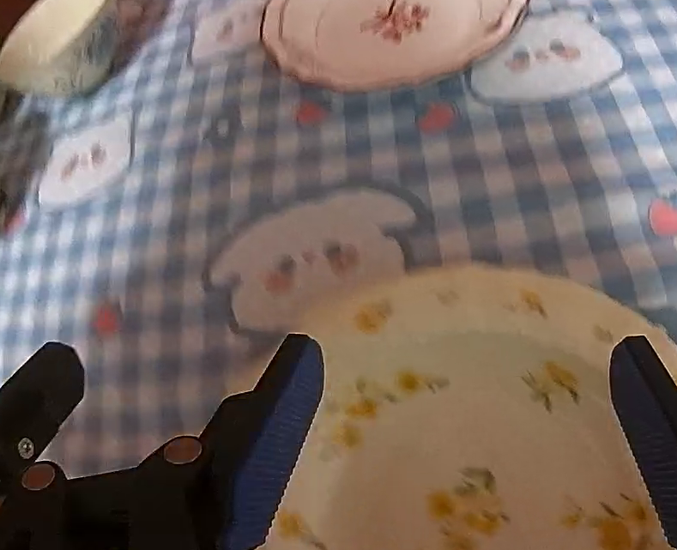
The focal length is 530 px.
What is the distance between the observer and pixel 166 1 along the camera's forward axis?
1.399 feet

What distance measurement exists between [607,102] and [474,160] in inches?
3.46

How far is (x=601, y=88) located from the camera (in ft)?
0.870

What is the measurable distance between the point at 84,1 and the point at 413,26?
0.293m

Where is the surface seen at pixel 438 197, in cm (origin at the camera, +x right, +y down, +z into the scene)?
(5.1, -4.0, 26.7)

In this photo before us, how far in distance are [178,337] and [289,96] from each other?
0.164 meters

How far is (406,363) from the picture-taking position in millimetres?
204

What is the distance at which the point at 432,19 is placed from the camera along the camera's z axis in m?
0.311

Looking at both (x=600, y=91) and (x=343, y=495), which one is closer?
(x=343, y=495)

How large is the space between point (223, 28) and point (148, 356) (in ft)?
0.832

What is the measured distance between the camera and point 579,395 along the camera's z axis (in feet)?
0.605

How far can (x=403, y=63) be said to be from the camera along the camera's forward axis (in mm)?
303

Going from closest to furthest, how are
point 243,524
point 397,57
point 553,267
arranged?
point 243,524 → point 553,267 → point 397,57

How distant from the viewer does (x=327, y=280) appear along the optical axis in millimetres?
268

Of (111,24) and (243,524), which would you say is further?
(111,24)

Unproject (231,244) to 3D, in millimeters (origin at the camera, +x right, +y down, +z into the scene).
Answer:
(-61, -16, 294)

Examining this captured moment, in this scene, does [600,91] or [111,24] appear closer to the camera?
[600,91]

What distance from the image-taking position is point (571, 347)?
18.0 centimetres

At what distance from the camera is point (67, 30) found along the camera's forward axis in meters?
0.392

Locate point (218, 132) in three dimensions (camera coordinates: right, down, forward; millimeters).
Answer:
(-81, -90, 333)

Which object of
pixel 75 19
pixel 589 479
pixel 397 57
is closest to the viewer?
pixel 589 479

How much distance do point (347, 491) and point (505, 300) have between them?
0.099 meters

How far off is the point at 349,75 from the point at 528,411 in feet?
0.650
